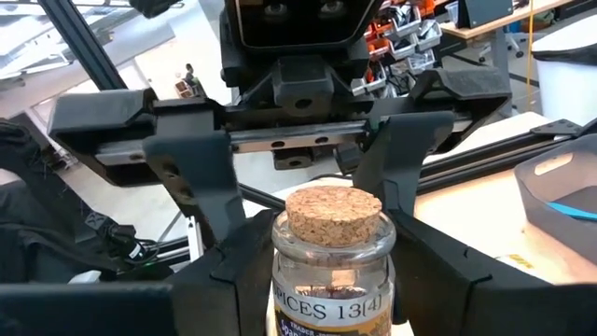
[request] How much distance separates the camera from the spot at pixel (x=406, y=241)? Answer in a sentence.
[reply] It's 8.5 centimeters away.
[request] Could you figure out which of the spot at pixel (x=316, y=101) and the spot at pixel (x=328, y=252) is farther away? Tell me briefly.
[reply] Probably the spot at pixel (x=316, y=101).
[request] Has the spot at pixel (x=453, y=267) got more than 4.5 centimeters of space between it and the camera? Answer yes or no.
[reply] Yes.
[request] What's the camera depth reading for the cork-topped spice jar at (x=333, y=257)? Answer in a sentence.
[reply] It's 8.2 centimeters away.
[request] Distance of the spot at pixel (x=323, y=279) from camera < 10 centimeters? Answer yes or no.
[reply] Yes.
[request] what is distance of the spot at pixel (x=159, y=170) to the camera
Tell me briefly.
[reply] Approximately 11.8 centimeters.
